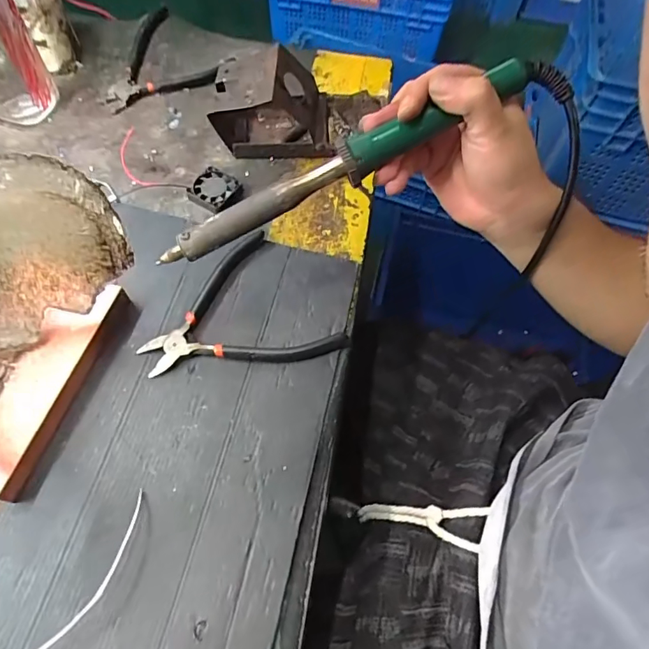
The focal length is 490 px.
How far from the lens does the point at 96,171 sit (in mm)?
478

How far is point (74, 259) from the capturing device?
34.9 cm

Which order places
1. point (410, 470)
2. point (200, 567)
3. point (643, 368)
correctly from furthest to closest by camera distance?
point (410, 470) > point (643, 368) > point (200, 567)

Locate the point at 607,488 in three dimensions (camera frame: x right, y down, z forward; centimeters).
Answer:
(19.2, 11.1, 33.3)

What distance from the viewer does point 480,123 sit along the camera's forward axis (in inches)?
11.83

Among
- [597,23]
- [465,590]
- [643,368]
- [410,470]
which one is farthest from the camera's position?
[597,23]

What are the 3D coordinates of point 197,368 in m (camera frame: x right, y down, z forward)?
(-0.101, 0.035, 0.392)

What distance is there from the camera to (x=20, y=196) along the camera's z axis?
0.874 ft

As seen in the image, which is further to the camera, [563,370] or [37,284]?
[563,370]

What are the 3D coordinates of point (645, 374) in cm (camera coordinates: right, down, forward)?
(22.8, 3.6, 34.9)

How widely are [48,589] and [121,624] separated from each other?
5.3cm

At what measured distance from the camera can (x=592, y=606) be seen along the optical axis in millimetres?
301

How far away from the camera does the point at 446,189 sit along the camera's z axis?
365mm

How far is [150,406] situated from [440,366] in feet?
0.993

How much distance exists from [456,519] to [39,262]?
0.387m

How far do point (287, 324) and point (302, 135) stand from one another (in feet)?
0.709

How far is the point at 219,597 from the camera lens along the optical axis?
0.317 m

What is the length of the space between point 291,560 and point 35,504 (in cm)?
18.0

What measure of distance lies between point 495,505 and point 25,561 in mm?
352

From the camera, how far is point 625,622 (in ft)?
0.853

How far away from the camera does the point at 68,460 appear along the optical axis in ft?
1.141

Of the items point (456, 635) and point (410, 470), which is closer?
point (456, 635)

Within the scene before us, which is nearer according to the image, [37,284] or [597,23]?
[37,284]
